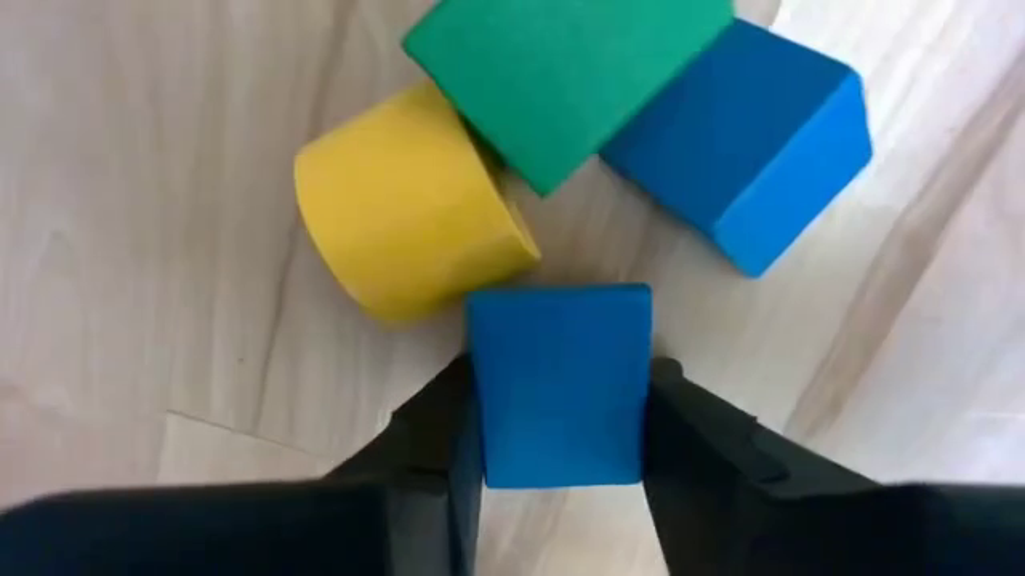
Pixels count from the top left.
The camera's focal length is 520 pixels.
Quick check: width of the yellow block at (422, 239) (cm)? 2.9
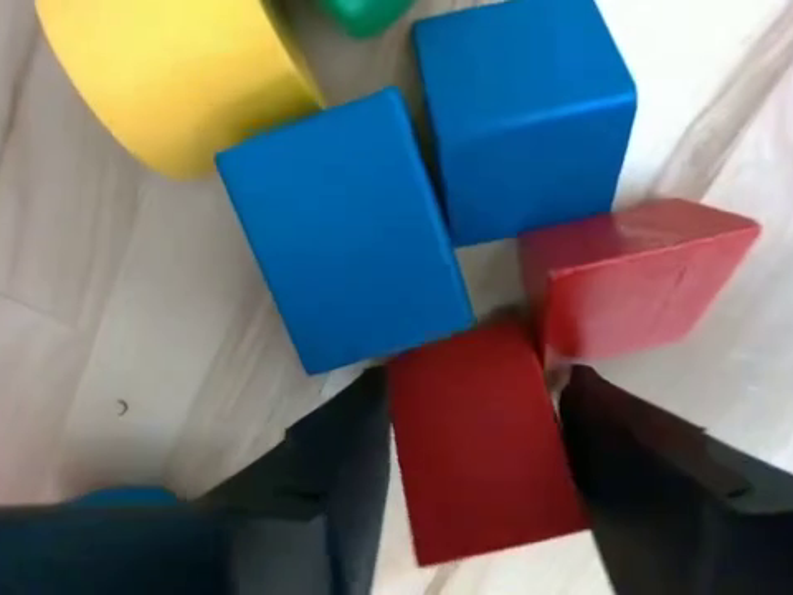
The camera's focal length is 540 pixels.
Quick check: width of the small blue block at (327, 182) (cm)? 2.8
